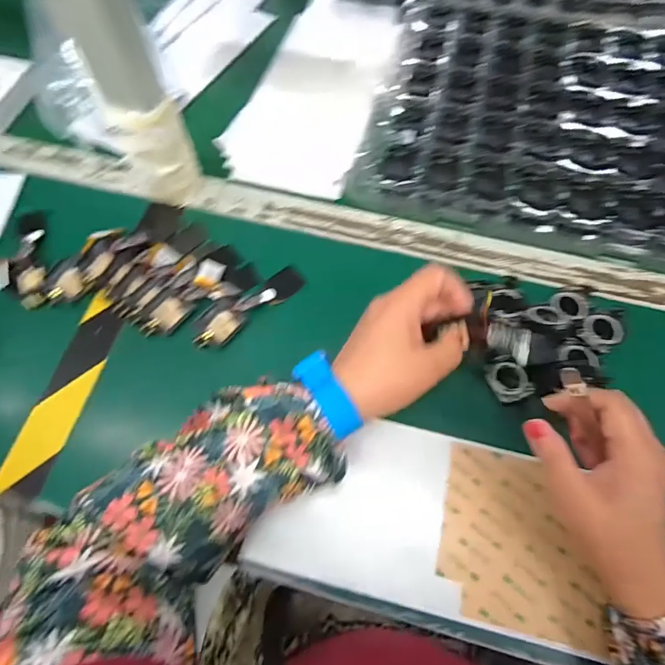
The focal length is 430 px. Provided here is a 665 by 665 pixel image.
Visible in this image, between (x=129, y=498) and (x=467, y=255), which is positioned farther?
(x=467, y=255)

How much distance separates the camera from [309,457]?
0.261 metres

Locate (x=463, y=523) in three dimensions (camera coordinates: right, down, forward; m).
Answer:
(0.099, 0.145, 0.323)

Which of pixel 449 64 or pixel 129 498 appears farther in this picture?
pixel 449 64

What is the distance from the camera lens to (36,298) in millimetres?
395

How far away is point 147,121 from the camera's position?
357 mm

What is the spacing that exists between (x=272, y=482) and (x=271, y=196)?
31.0 centimetres

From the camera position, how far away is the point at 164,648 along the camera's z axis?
20.8 cm

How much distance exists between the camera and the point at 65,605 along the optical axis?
21.2cm

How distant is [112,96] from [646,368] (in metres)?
0.658

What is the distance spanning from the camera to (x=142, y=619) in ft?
0.694

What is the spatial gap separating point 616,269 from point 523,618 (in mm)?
323

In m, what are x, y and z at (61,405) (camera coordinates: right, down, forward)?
(-0.228, 0.061, 0.358)

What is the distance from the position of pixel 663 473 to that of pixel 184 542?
0.289m

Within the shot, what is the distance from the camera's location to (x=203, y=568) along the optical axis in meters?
0.267

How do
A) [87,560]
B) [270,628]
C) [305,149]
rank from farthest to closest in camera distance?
[305,149] → [270,628] → [87,560]

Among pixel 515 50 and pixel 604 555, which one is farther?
pixel 515 50

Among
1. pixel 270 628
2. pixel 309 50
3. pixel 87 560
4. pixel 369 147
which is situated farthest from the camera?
pixel 309 50

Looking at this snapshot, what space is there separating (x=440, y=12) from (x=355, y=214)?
1.112 feet

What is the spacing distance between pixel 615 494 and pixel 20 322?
0.553m

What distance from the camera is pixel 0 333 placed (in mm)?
437

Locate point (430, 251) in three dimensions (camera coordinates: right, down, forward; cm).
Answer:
(9.7, -8.1, 42.3)

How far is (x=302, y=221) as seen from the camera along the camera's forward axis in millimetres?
440
